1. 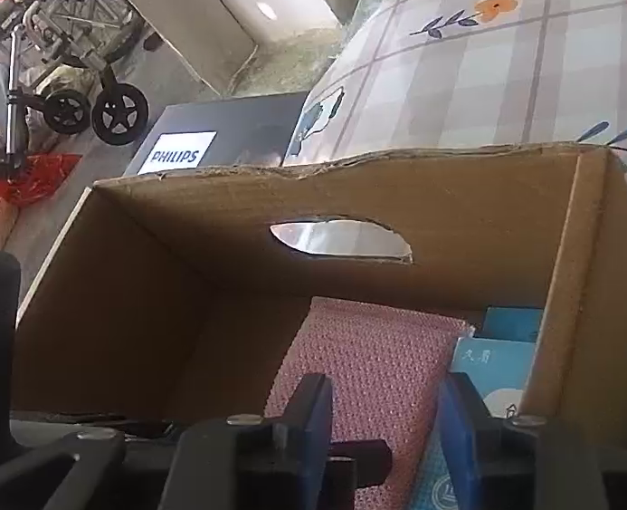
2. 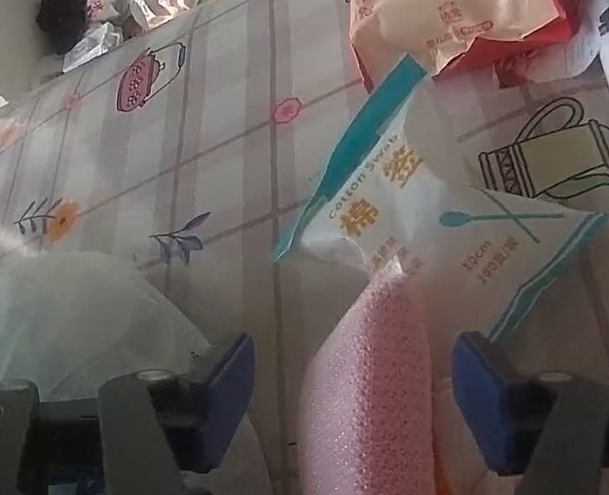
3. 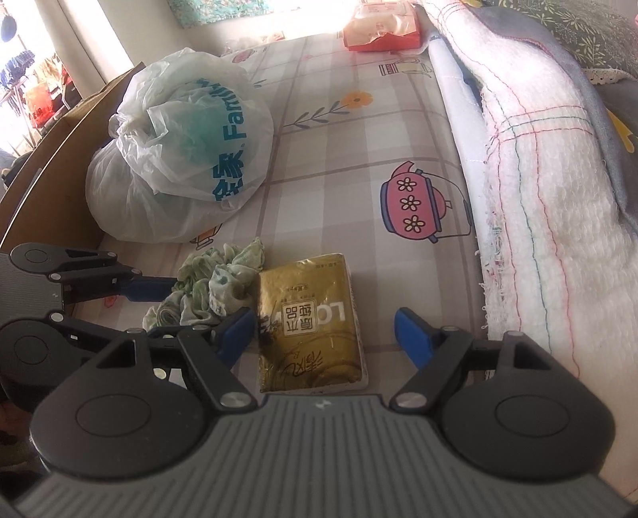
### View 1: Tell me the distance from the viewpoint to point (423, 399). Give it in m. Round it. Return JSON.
{"value_m": 0.29}

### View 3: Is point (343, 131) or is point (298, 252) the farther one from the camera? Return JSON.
{"value": "point (343, 131)"}

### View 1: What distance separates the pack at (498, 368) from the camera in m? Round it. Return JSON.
{"value_m": 0.28}

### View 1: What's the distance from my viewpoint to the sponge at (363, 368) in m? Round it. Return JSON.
{"value_m": 0.32}

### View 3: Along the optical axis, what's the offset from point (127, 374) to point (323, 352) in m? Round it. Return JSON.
{"value_m": 0.08}

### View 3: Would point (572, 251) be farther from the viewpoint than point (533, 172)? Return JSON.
{"value": false}

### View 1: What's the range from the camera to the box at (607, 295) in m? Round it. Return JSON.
{"value_m": 0.20}

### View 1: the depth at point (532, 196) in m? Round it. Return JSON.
{"value_m": 0.23}

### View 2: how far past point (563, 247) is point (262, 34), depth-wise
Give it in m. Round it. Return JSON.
{"value_m": 0.23}

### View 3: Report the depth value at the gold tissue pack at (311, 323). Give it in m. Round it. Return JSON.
{"value_m": 0.15}

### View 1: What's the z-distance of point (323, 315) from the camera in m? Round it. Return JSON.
{"value_m": 0.35}

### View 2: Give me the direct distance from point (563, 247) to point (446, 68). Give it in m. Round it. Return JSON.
{"value_m": 0.12}

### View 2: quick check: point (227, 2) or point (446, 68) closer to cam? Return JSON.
{"value": "point (446, 68)"}

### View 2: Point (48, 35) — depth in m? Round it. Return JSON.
{"value_m": 1.77}

